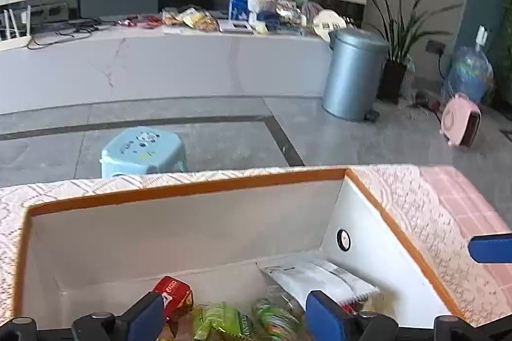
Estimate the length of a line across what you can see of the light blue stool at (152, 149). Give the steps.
Actual size ~ 24.1 cm
Endpoints: (100, 154), (185, 147)
Size in the image = sqrt((185 - 100)**2 + (154 - 147)**2) = 85 px
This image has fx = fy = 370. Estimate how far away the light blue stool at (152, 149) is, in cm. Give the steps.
Distance from the camera = focal length * actual size / size in the image = 370 * 24.1 / 85 = 104.9 cm
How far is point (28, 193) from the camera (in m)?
0.430
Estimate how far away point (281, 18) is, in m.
1.512
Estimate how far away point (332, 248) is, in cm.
37.5
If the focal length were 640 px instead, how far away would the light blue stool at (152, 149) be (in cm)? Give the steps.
Distance from the camera = focal length * actual size / size in the image = 640 * 24.1 / 85 = 181.5 cm
